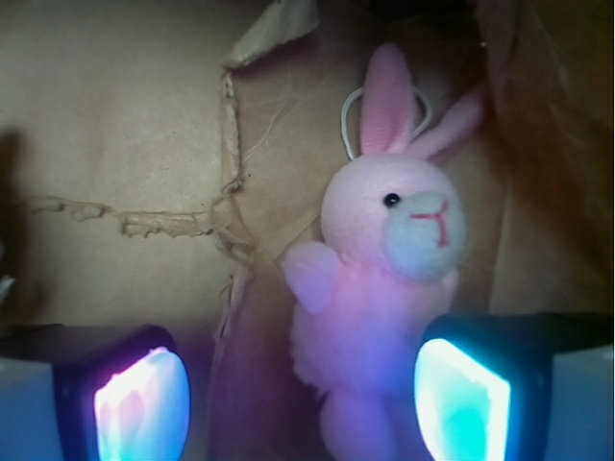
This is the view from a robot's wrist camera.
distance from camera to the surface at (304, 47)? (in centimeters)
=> Approximately 8.8 cm.
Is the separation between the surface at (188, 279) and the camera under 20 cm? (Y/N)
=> Y
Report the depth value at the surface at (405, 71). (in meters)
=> About 0.085 m from the camera.
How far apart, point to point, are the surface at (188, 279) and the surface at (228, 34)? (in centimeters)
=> It comes to 7.1 cm.
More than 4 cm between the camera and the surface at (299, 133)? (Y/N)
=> Y
